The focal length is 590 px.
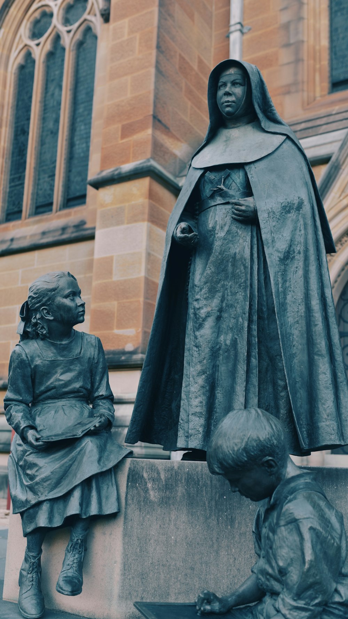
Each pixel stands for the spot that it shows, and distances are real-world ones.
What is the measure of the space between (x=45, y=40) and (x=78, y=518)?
32.7ft

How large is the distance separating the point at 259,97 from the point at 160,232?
4.67 m

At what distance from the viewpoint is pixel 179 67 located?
26.3 ft

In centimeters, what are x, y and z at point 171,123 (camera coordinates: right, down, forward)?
(-3, -244, 775)

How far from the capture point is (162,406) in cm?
270

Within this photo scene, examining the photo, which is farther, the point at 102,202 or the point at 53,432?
the point at 102,202

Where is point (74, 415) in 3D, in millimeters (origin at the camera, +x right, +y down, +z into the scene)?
(-435, 464, 2600)

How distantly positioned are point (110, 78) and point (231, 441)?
7.37 metres

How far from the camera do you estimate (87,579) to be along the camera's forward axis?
2312 mm

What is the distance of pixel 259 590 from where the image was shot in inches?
63.6

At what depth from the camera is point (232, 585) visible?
7.30 ft

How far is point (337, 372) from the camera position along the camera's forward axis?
7.98 ft

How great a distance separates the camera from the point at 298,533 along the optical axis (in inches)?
54.7

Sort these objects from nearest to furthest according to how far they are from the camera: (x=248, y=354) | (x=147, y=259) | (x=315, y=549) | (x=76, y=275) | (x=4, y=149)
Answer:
(x=315, y=549), (x=248, y=354), (x=147, y=259), (x=76, y=275), (x=4, y=149)

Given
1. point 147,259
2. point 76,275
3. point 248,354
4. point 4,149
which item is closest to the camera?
point 248,354

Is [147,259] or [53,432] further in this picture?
[147,259]

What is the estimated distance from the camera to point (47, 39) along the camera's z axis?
34.0 feet

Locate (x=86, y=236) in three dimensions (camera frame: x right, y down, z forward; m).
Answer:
(-1.24, -1.04, 8.45)

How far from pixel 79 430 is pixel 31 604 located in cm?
67

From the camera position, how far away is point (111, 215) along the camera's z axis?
741cm

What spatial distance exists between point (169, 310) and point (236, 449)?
1.39 meters

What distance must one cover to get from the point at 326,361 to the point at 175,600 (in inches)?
42.9

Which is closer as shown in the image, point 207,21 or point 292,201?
point 292,201
